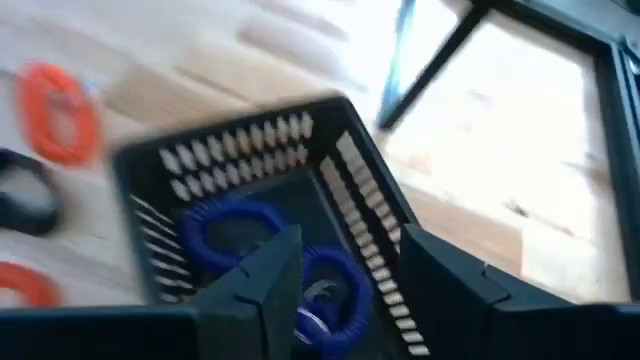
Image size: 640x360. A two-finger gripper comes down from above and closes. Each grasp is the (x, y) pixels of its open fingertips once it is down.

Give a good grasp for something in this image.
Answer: [[56, 58], [73, 184]]

